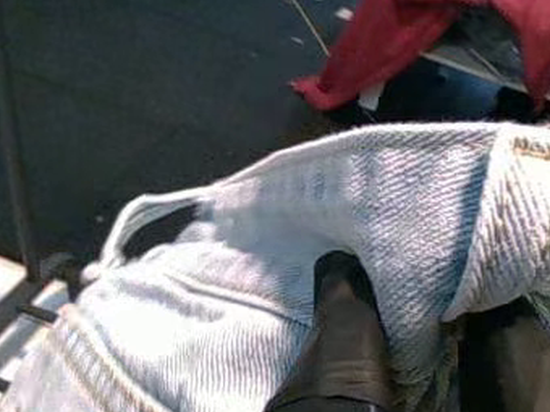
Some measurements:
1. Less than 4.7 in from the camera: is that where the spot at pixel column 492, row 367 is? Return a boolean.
true
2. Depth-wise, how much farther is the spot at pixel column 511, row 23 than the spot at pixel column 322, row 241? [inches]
around 38.0 in
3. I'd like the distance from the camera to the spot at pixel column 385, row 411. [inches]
around 2.6 in
